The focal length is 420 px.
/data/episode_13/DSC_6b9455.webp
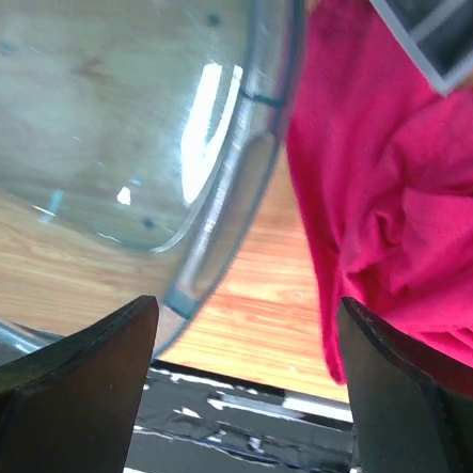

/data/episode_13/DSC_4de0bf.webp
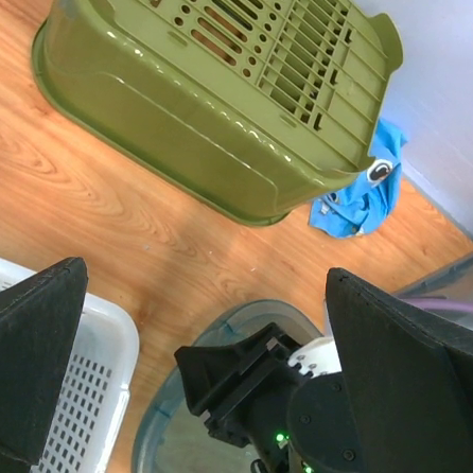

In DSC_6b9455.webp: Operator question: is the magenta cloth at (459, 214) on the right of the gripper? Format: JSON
{"result": true}
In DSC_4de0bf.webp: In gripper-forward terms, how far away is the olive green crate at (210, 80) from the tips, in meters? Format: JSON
{"result_m": 0.256}
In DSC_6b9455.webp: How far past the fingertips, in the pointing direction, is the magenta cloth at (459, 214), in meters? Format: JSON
{"result_m": 0.033}
